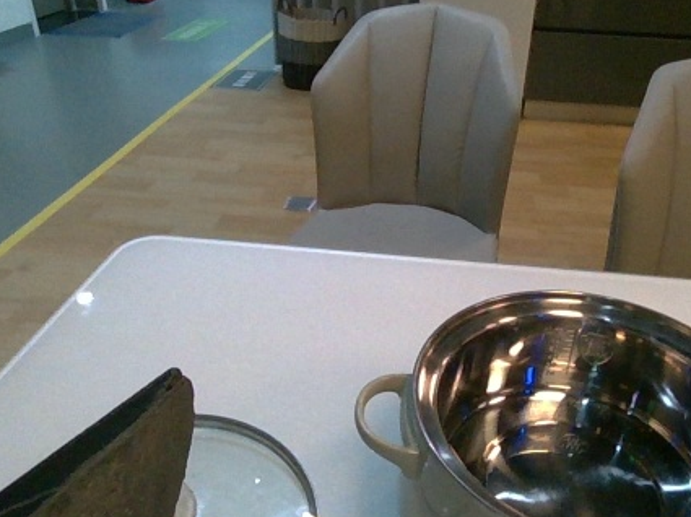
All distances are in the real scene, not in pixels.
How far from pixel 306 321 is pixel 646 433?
381 millimetres

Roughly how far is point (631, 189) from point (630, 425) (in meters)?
0.689

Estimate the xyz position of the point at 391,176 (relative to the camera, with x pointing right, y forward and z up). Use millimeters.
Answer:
(114, 1596, 202)

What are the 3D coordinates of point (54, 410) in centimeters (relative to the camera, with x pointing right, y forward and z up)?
(-26.7, 61.7, -14.0)

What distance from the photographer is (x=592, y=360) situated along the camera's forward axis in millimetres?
482

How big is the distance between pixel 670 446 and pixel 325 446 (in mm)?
276

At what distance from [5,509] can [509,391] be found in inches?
18.04

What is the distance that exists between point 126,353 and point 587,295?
46.4 centimetres

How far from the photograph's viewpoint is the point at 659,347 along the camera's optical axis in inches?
17.75

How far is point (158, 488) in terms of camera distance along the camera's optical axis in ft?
0.294

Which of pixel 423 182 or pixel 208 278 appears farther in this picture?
pixel 423 182

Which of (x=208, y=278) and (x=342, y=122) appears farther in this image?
(x=342, y=122)

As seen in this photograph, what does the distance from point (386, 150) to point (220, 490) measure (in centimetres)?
114.9

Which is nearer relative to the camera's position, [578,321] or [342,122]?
[578,321]

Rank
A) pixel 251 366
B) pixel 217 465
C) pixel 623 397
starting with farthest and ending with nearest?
pixel 251 366
pixel 217 465
pixel 623 397

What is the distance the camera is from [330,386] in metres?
0.633

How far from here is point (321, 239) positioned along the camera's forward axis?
4.824ft

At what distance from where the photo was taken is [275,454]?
54.8 centimetres

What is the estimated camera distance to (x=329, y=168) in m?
1.536

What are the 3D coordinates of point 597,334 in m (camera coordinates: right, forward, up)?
(0.190, 0.475, -0.057)

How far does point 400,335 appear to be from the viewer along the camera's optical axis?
0.700 m

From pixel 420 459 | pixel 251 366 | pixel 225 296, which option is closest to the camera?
pixel 420 459

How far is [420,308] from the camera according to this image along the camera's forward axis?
0.740 metres
